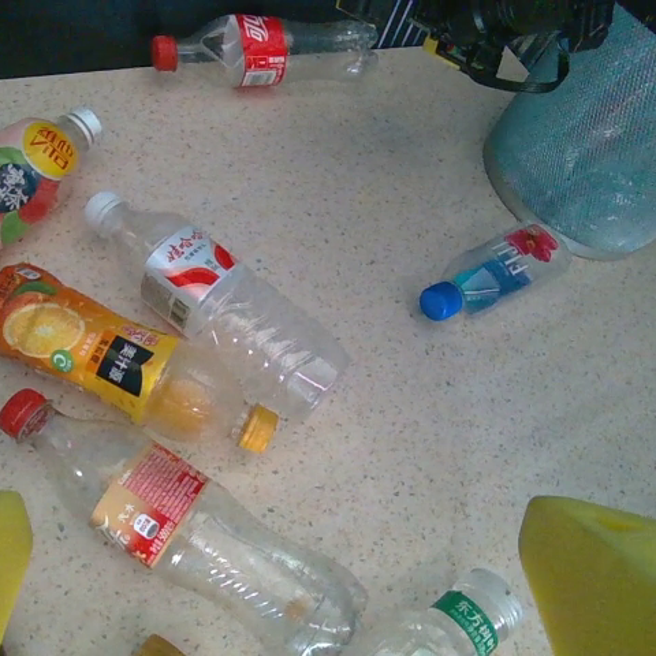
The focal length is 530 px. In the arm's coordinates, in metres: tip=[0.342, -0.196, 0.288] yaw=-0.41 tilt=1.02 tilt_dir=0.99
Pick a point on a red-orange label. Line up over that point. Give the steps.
Red-orange label: pixel (153, 503)
Where the gripper would land: (153, 600)
Error right in the image ≈ -0.009 m
Error up in the image ≈ 0.045 m
Image right, in the arm's axes = (cos(yaw), sin(yaw)) = (cos(-0.41), sin(-0.41)) = (0.917, -0.399)
Image up, in the arm's axes = (-sin(yaw), cos(yaw)) = (0.399, 0.917)
Move = error right * image right + error up * image up = -0.009 * (0.917, -0.399) + 0.045 * (0.399, 0.917) = (0.010, 0.045) m
Target = tip + move = (0.342, -0.196) + (0.010, 0.045) = (0.352, -0.151) m
Length of the move = sqrt(0.010^2 + 0.045^2) = 0.046 m
Lined up before moving (within 0.02 m)? 0.046 >= 0.02, so no
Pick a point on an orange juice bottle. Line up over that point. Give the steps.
Orange juice bottle: pixel (101, 358)
Where the gripper would land: (153, 600)
Error right in the image ≈ -0.050 m
Error up in the image ≈ 0.131 m
Image right, in the arm's axes = (cos(yaw), sin(yaw)) = (cos(-0.41), sin(-0.41)) = (0.917, -0.399)
Image up, in the arm's axes = (-sin(yaw), cos(yaw)) = (0.399, 0.917)
Move = error right * image right + error up * image up = -0.050 * (0.917, -0.399) + 0.131 * (0.399, 0.917) = (0.006, 0.140) m
Target = tip + move = (0.342, -0.196) + (0.006, 0.140) = (0.348, -0.056) m
Length of the move = sqrt(0.006^2 + 0.140^2) = 0.140 m
Lined up before moving (within 0.02 m)? 0.140 >= 0.02, so no
